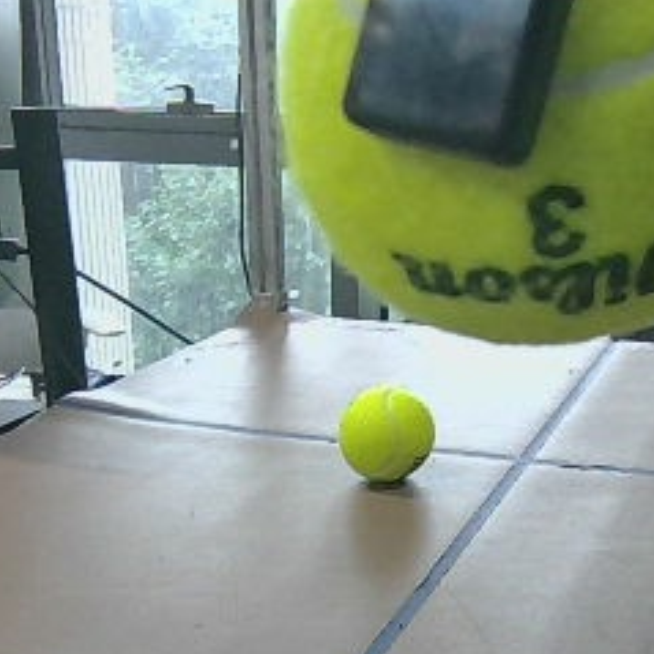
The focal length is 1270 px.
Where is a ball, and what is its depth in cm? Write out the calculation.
Pixel: (387, 422)
Edge pixels: (352, 467), (420, 399)
Span in pixels = √((420 - 352)² + (467 - 399)²) = 96 px
Real span ≈ 6.7 cm
Distance from the camera = focal length · real span / span in pixels = 1270 · 6.7 / 96 = 88.6 cm
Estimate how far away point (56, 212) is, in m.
1.19
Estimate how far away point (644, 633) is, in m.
0.68
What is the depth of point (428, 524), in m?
0.83
